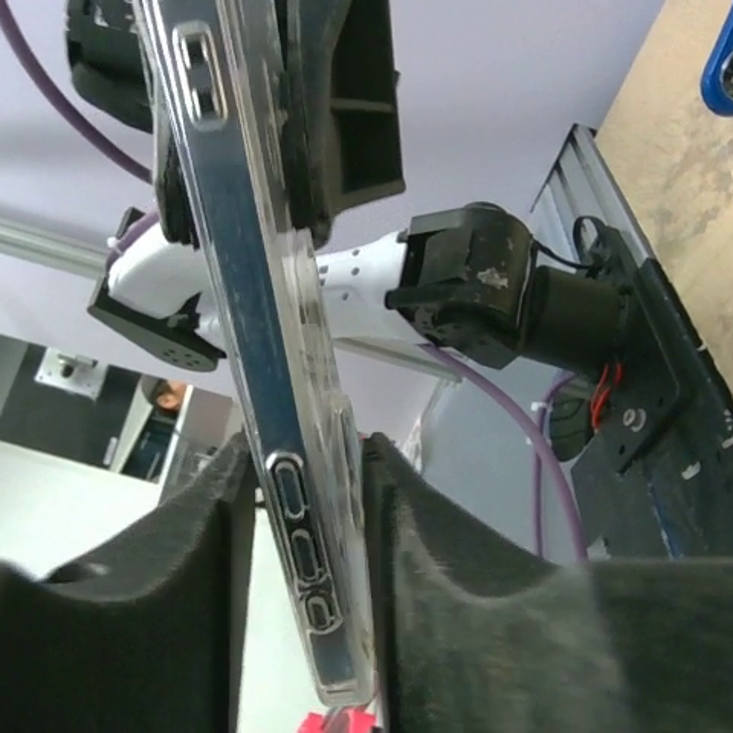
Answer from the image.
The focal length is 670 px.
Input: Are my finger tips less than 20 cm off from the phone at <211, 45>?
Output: yes
